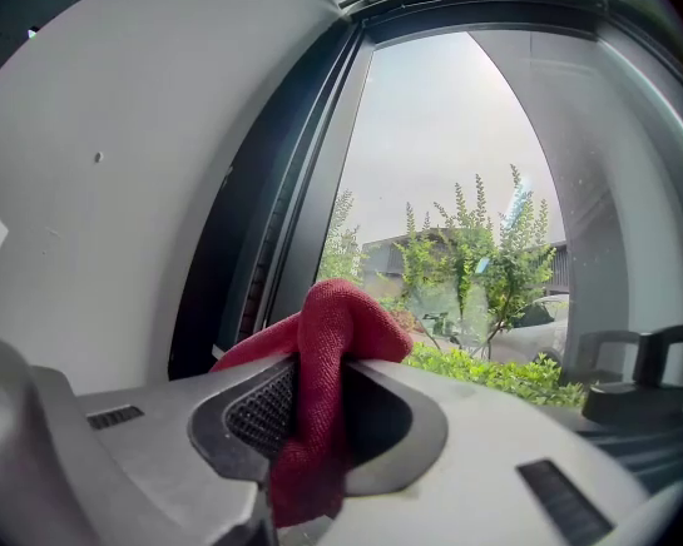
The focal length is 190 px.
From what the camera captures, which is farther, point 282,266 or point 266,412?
point 282,266

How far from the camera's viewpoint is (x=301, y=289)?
0.201m

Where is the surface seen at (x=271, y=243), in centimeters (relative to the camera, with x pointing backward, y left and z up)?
(-16.0, 6.2, 2.6)

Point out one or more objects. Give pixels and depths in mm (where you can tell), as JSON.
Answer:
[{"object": "red cloth", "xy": [322, 363], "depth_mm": 88}, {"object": "dark handle", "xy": [641, 378]}]

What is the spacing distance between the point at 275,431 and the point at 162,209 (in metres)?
0.171

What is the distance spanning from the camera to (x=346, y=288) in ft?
0.337

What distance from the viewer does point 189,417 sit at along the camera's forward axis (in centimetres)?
3.5

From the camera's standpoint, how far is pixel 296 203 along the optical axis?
0.590ft

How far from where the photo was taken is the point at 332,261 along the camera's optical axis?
22.7cm

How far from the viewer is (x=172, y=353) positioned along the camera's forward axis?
0.121 metres

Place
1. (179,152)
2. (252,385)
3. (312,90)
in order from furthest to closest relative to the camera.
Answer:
(312,90), (179,152), (252,385)

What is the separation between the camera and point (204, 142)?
0.408 ft

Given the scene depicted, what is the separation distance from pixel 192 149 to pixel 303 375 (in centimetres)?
19.6

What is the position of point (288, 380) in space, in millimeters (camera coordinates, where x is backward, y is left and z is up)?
(-84, 25, -53)

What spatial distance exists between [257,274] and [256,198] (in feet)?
0.259

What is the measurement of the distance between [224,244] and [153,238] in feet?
0.201

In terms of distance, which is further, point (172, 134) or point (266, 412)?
point (172, 134)

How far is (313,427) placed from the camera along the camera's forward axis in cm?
7.9
